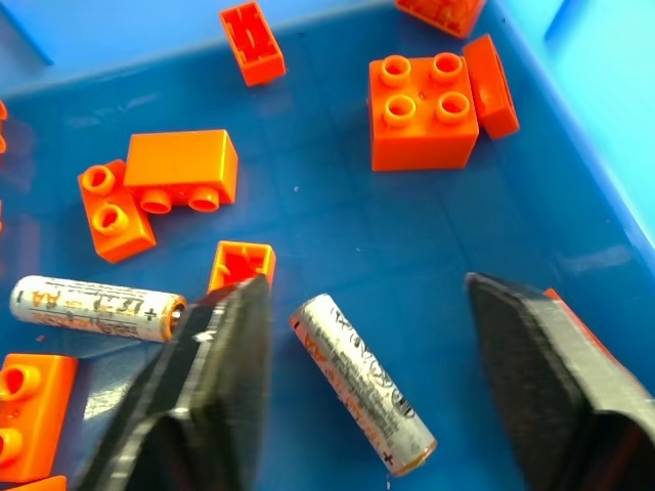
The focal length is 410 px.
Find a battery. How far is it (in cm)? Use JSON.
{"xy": [403, 442], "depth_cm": 9.6}
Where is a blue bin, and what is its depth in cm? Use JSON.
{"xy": [390, 242], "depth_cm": 12.7}
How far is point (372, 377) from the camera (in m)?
0.102
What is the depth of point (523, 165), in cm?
13.0
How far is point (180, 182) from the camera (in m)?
0.122
